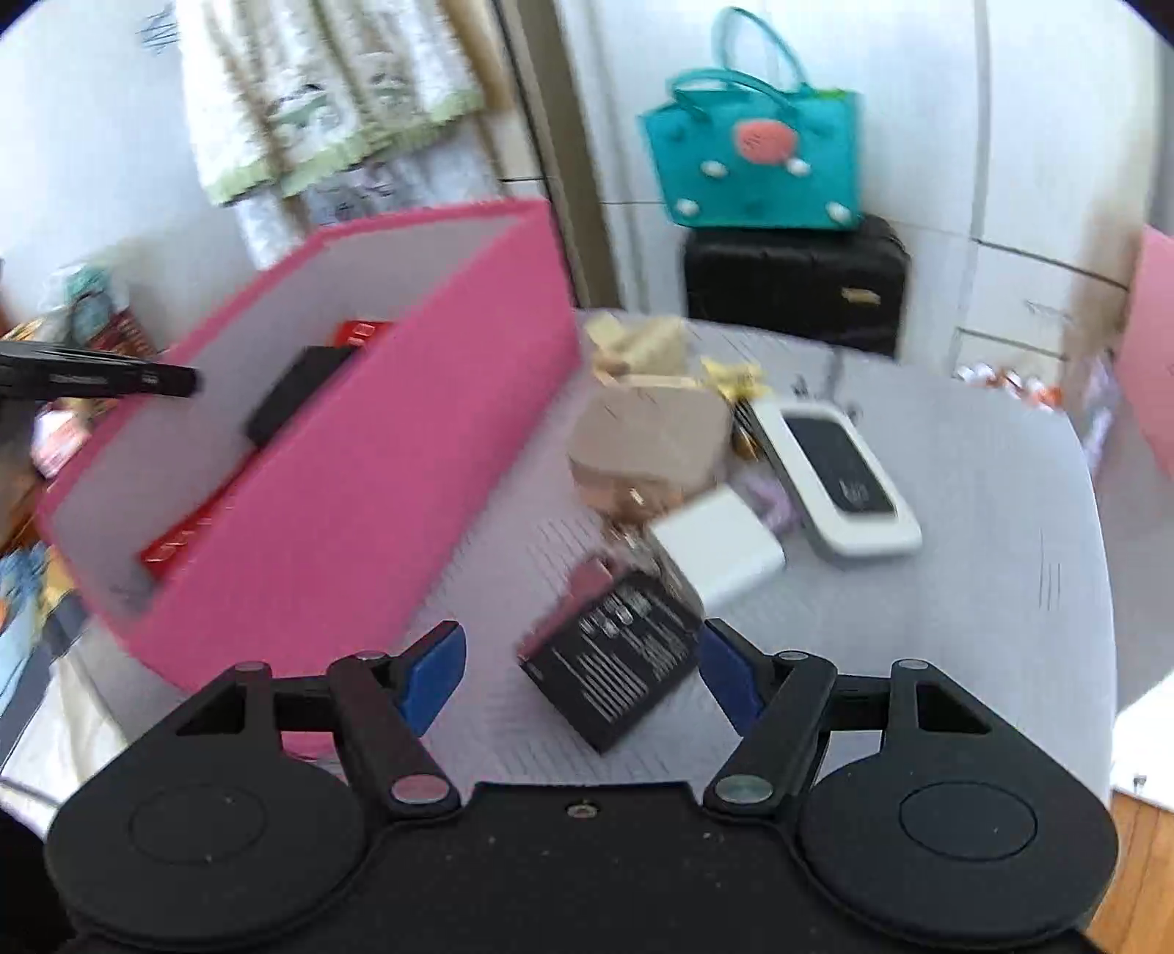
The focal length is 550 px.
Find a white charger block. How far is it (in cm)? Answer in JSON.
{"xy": [711, 548], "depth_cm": 20.7}
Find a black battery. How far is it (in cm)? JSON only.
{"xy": [621, 654], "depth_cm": 20.1}
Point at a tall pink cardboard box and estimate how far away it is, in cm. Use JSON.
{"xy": [320, 558], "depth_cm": 17.9}
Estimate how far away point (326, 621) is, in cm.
18.7
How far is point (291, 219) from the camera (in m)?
0.83
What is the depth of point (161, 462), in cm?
27.5
